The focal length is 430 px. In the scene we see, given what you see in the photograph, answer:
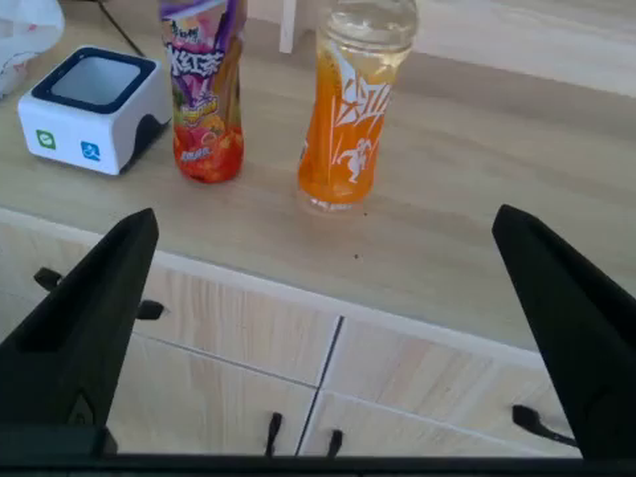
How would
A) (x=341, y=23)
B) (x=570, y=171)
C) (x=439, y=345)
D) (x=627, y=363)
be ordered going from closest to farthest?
1. (x=627, y=363)
2. (x=341, y=23)
3. (x=439, y=345)
4. (x=570, y=171)

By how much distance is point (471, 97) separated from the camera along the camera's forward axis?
578 mm

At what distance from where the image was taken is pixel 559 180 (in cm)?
48.9

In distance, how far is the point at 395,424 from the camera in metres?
0.47

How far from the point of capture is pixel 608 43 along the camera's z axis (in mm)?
612

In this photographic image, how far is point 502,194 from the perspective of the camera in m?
0.46

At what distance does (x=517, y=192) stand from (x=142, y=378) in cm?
49.5

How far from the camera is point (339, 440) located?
0.54m

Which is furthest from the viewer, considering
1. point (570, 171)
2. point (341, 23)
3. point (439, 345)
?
point (570, 171)

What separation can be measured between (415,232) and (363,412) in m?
0.21

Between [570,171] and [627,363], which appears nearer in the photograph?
[627,363]

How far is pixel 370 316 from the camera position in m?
0.34

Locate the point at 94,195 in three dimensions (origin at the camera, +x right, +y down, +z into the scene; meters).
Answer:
(-0.201, -0.039, 0.378)

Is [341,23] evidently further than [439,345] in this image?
No

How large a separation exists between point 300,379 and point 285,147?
0.24 meters

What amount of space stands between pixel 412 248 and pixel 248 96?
284 mm

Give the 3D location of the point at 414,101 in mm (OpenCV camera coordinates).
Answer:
(121, -175, 555)

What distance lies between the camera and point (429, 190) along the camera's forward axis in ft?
1.45

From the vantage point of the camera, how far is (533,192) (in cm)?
46.9

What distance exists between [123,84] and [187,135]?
0.303ft

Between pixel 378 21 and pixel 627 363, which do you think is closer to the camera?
pixel 627 363

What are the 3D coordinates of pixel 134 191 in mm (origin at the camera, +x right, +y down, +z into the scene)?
(-168, -43, 385)

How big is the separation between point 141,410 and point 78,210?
39.2cm
